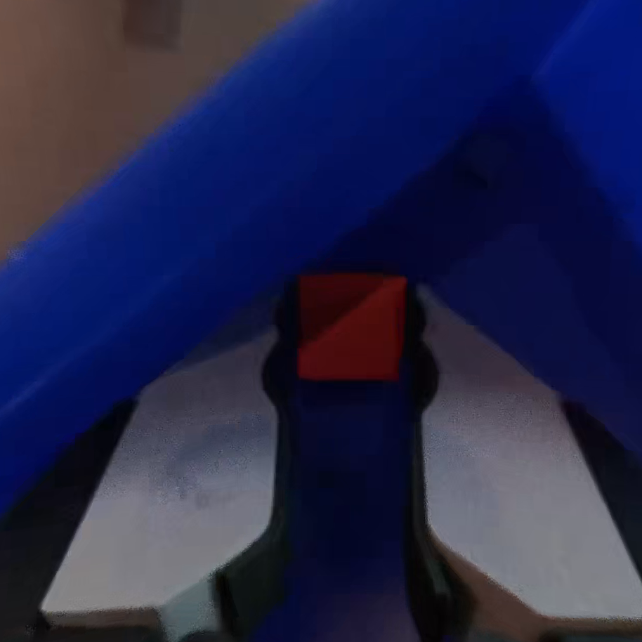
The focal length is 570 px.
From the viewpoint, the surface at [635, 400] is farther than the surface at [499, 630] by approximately 0.09 m.
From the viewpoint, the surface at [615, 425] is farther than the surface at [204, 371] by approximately 0.06 m.
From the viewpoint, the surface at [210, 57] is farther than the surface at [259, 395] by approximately 0.06 m.
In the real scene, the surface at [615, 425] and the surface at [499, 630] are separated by 0.11 m, point to point.
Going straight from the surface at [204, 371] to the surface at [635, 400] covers 0.13 m.
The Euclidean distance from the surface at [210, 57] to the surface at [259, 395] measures 0.10 m.
